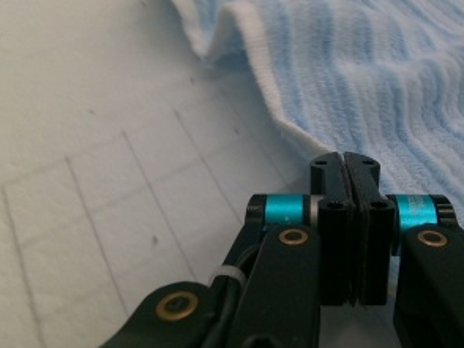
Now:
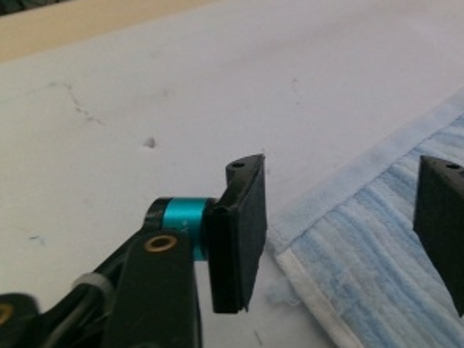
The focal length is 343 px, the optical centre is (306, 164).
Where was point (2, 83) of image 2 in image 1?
out of view
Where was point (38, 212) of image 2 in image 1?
out of view
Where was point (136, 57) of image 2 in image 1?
out of view
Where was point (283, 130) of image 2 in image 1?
out of view
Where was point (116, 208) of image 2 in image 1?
out of view
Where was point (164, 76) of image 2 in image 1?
out of view
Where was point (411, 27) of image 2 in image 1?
out of view
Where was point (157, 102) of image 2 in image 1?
out of view
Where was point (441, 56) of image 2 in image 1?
out of view
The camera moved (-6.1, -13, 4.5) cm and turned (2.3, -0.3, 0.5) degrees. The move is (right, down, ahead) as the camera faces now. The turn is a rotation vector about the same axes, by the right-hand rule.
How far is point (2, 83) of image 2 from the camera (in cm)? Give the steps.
Same point in image 1: out of view, so can't triangulate
Estimated depth ~ 17.5 cm
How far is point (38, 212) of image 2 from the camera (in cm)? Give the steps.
Same point in image 1: out of view, so can't triangulate
Estimated depth ~ 13.9 cm
